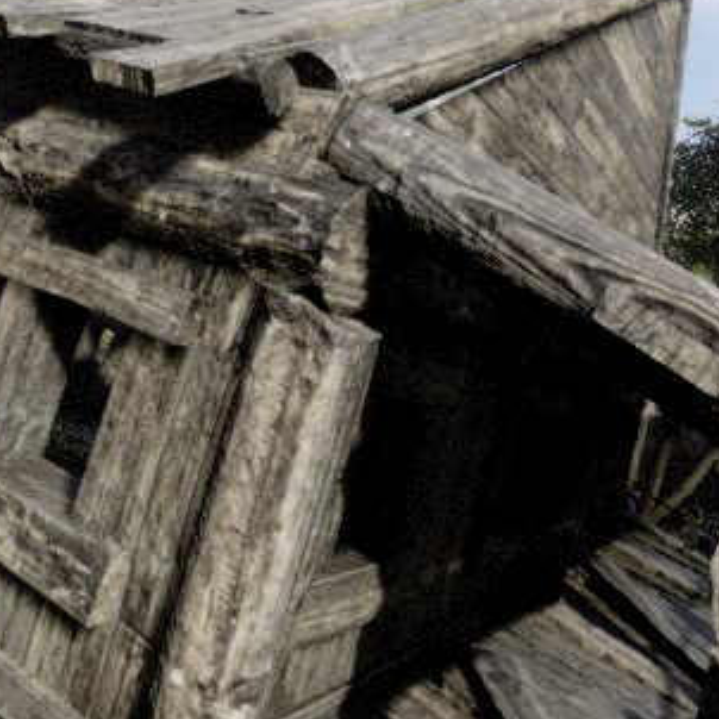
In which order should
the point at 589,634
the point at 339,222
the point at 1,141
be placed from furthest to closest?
1. the point at 589,634
2. the point at 1,141
3. the point at 339,222

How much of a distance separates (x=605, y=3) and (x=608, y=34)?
0.59 meters

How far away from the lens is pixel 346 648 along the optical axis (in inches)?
174

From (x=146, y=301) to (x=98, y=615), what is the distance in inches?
53.1

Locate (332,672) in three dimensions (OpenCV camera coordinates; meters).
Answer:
(-0.14, 1.70, 4.35)

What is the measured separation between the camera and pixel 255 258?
3181 millimetres

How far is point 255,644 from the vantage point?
3.03 meters

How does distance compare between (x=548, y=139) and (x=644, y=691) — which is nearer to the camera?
(x=548, y=139)

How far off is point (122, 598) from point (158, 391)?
0.90 meters

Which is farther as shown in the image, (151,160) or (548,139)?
(548,139)

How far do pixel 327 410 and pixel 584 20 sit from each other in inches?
140

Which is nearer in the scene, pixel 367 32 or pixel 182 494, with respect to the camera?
pixel 182 494

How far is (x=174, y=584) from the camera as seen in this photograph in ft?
10.7

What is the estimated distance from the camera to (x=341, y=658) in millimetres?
4405

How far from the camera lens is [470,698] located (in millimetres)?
5182

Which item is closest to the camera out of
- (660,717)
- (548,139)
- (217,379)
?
(217,379)

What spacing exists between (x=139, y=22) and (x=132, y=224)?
97 cm

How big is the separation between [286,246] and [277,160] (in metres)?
0.46

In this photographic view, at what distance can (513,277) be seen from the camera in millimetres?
2711

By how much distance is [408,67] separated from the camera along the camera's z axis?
139 inches

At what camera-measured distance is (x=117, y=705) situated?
3.35 m

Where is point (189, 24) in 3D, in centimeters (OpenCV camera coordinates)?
(-81, -160, 355)

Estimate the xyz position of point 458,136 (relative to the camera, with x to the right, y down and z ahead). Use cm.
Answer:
(60, -136, 448)
